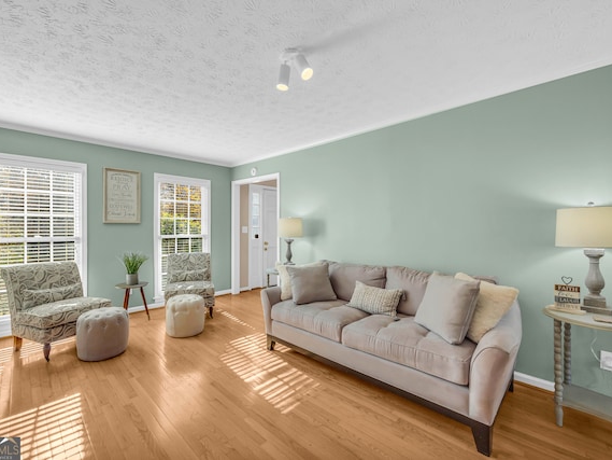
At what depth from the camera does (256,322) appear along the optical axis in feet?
13.3

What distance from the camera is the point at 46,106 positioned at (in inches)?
114

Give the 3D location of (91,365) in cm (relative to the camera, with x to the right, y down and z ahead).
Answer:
(-205, 130, 273)

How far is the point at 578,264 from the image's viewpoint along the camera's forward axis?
2363 mm

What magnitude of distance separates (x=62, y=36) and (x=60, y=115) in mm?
1751

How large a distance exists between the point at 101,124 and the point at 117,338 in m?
2.48

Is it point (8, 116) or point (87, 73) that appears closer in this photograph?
point (87, 73)

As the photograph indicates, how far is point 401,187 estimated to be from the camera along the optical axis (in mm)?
3372

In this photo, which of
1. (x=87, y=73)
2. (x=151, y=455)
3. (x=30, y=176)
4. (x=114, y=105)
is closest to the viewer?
(x=151, y=455)

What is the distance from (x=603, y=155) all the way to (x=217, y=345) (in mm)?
3819

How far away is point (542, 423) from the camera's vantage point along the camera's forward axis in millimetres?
2050

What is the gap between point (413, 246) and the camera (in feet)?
10.8

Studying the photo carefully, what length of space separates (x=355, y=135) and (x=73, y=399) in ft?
12.6

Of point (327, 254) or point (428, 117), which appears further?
point (327, 254)

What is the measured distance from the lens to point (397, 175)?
341cm

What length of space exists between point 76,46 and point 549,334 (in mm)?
4161

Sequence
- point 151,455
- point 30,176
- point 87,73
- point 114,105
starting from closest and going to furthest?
point 151,455
point 87,73
point 114,105
point 30,176

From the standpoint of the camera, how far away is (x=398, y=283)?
9.70 feet

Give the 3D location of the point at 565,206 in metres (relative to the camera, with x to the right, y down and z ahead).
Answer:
(2.05, -0.19, 2.40)

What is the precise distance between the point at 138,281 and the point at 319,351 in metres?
2.86

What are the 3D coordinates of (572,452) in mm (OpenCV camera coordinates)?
(1581, 1323, 1799)

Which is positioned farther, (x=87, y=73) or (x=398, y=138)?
(x=398, y=138)

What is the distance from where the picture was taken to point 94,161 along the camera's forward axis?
13.3 feet
